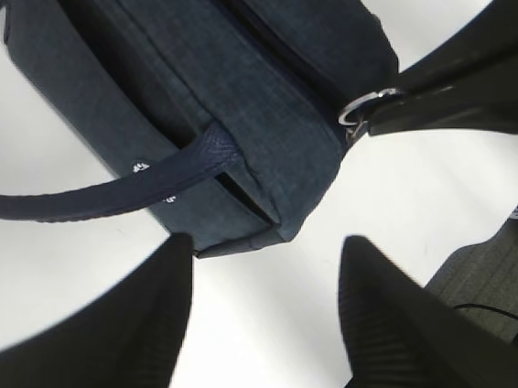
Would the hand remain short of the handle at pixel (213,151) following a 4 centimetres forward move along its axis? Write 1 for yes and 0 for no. 1
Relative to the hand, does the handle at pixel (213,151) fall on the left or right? left
